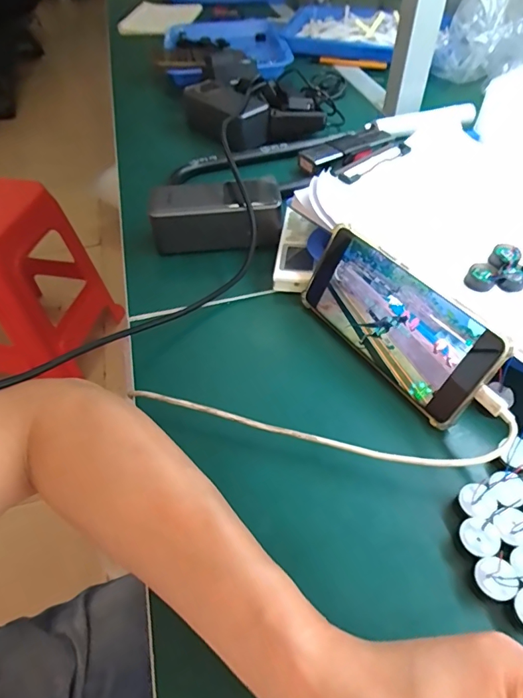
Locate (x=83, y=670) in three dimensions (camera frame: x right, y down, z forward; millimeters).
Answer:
(-170, 307, 419)

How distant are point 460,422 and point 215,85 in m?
0.571

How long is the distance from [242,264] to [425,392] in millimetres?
203

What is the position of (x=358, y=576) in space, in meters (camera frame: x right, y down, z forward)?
(0.059, 0.138, 0.268)

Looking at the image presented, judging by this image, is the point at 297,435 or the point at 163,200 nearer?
the point at 297,435

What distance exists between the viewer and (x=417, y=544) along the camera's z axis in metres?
0.275

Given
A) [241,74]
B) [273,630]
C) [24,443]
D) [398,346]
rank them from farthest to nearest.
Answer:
1. [241,74]
2. [398,346]
3. [24,443]
4. [273,630]

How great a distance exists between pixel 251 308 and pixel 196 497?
0.700ft

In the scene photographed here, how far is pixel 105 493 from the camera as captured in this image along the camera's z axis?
9.25 inches

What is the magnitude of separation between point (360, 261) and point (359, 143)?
270 mm

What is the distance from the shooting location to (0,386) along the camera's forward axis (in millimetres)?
278

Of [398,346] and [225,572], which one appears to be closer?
[225,572]

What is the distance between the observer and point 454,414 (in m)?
0.306

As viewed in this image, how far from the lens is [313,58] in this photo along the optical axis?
30.85 inches

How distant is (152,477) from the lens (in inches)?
9.35

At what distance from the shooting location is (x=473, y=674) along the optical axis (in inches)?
6.20

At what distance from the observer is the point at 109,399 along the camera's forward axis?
27.4 cm

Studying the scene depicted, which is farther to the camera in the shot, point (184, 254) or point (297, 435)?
point (184, 254)

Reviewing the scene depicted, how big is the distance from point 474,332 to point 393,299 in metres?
0.065

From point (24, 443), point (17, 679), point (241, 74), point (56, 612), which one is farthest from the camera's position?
point (241, 74)

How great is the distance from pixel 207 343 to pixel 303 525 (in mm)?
176

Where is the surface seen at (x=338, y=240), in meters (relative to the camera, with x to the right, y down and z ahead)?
(0.064, -0.090, 0.370)

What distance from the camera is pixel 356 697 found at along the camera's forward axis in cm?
16.1
